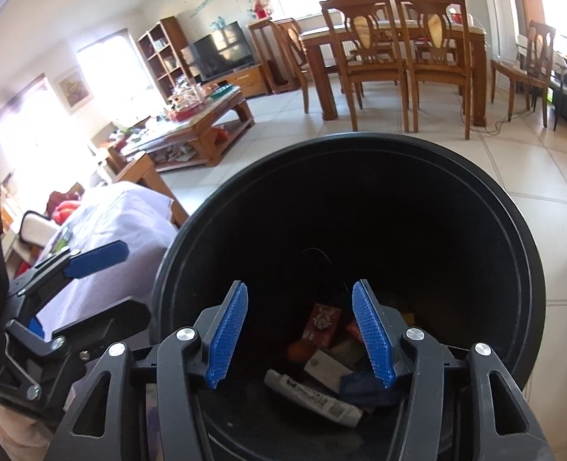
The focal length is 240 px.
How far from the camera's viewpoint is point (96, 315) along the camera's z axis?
0.083 m

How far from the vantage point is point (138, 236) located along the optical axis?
0.250 meters

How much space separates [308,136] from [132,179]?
124.4 cm

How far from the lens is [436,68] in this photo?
1055 millimetres

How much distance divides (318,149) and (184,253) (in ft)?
0.516

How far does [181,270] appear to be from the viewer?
19.7cm

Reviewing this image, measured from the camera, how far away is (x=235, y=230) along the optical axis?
23.9 centimetres

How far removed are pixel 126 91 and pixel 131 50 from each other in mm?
870

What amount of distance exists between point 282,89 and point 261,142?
1.411 m

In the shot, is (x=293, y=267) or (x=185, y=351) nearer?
(x=185, y=351)

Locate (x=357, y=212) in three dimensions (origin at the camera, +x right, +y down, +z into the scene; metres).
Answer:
(0.076, -0.018, 0.245)

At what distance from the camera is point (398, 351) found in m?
0.068

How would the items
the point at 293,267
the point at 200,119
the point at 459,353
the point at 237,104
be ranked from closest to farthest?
the point at 459,353
the point at 293,267
the point at 200,119
the point at 237,104

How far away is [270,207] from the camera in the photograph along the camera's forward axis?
0.817 feet

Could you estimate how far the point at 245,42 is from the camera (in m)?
2.549

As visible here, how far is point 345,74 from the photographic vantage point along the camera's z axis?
1324mm

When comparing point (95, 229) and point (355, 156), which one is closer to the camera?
point (355, 156)

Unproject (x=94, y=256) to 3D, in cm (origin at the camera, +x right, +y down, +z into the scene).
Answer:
(-15.0, 2.1, 15.1)

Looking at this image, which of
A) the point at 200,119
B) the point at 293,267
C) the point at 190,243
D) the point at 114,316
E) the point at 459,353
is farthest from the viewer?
the point at 200,119

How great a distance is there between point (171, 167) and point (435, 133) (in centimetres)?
226.8

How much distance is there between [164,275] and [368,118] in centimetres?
187.9

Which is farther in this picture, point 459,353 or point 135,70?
point 135,70

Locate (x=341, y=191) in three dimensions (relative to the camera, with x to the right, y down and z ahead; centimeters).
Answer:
(5.8, -3.9, 23.8)
